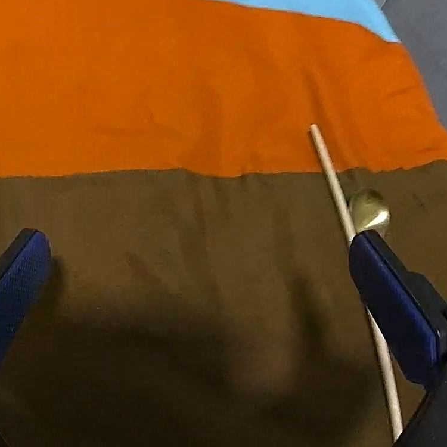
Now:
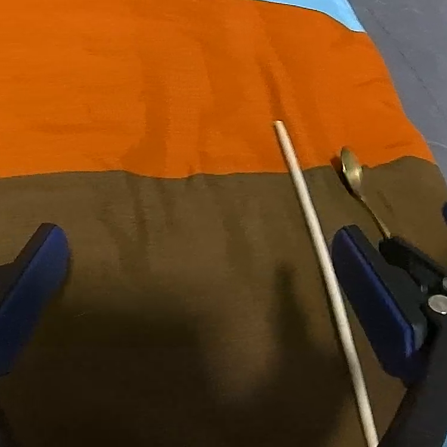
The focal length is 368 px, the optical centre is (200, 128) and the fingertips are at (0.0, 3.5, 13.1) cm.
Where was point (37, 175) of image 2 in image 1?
[102, 173]
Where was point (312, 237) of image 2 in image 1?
[345, 235]
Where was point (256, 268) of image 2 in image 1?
[301, 259]
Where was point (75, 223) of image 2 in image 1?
[136, 217]
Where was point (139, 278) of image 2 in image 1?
[197, 266]
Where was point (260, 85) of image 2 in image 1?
[303, 92]
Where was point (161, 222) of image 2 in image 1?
[217, 216]
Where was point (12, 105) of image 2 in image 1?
[75, 110]
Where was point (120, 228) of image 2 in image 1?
[181, 221]
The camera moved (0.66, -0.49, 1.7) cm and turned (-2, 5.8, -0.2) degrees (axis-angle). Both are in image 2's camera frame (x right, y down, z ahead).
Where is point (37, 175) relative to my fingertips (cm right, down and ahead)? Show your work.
Match in image 1: (102, 173)
Lens distortion: too large to triangulate
Depth by eye ≈ 14.5 cm
Right of the camera ≈ -7.0 cm
Down from the camera ≈ 2.0 cm
From the fingertips = (right, down, depth) − fingertips = (-7.0, 2.0, 14.5) − (0.0, 3.5, 13.1) = (-7.0, -1.5, 1.4) cm
Between the fingers? no
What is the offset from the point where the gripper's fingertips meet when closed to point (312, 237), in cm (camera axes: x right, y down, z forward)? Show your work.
Match in image 1: (345, 235)
Lens distortion: too large to triangulate
Depth by eye ≈ 16.9 cm
Right of the camera ≈ 5.5 cm
Down from the camera ≈ 5.4 cm
From the fingertips = (right, down, depth) − fingertips = (5.5, 5.4, 16.9) − (0.0, 3.5, 13.1) = (5.5, 1.9, 3.8) cm
Between the fingers? no
